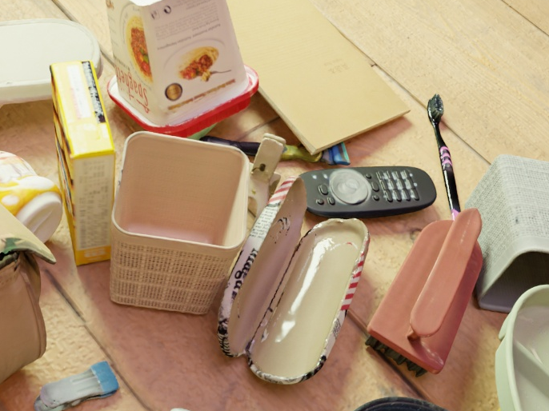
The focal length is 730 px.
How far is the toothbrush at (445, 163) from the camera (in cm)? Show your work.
Opposite edges: (433, 95), (453, 218)
Physical size across the line of sight: about 12.1 cm
Size in the image = sqrt((453 - 433)^2 + (218 - 95)^2) = 125 px
Distance from the camera = focal length * physical size / size in the image = 730 * 12.1 / 125 = 70.7 cm
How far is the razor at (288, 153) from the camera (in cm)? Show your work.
Opposite edges: (201, 140), (346, 148)
Physical size across the line of sight: about 13.4 cm
Size in the image = sqrt((346 - 201)^2 + (148 - 140)^2) = 145 px
Distance from the camera = focal length * physical size / size in the image = 730 * 13.4 / 145 = 67.5 cm
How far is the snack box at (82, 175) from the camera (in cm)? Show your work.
Opposite edges: (78, 61), (95, 262)
Physical size across the line of sight: about 15.0 cm
Size in the image = sqrt((95 - 78)^2 + (262 - 61)^2) = 202 px
Distance from the camera = focal length * physical size / size in the image = 730 * 15.0 / 202 = 54.2 cm
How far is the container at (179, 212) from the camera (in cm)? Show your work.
Opposite edges: (179, 137), (180, 312)
Physical size across the line of sight: about 13.0 cm
Size in the image = sqrt((180 - 179)^2 + (312 - 137)^2) = 175 px
Distance from the camera = focal length * physical size / size in the image = 730 * 13.0 / 175 = 54.2 cm
